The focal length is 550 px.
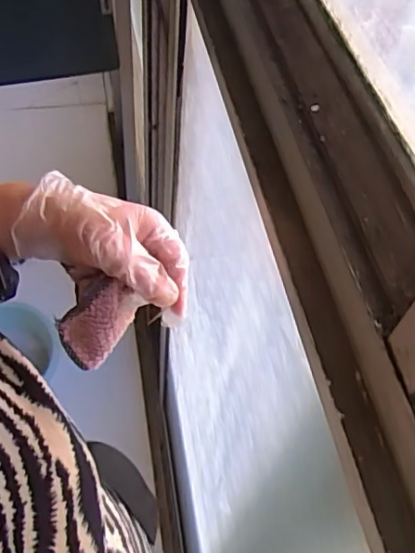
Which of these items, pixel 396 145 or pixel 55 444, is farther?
pixel 55 444

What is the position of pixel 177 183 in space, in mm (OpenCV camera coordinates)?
(-40, -126, 737)

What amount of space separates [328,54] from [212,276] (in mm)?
329

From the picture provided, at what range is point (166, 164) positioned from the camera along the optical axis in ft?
3.622

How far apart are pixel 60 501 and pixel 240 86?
0.238 m

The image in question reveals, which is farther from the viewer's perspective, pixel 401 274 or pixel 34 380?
pixel 34 380

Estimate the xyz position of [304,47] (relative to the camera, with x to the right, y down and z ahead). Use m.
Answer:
(0.049, -0.116, 0.278)

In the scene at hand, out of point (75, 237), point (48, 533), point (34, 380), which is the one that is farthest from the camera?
point (75, 237)

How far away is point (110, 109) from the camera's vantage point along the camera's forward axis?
2.087 meters

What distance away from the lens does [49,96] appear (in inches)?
81.57

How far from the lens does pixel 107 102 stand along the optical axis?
6.820ft

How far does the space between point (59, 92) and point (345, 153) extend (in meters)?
2.068

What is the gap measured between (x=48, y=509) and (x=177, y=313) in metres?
0.221

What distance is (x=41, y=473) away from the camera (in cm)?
27.5

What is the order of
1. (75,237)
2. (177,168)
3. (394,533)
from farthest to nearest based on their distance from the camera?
(177,168)
(75,237)
(394,533)

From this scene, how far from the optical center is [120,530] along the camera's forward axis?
0.405m

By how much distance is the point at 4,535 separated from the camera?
24.7 centimetres

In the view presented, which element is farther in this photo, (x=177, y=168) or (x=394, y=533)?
(x=177, y=168)

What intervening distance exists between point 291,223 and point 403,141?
0.059 meters

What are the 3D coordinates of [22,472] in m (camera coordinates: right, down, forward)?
(-0.090, 0.095, 0.268)

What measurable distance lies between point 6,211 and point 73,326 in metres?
0.111

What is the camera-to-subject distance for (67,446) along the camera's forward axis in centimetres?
29.4

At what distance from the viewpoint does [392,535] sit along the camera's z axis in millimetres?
186
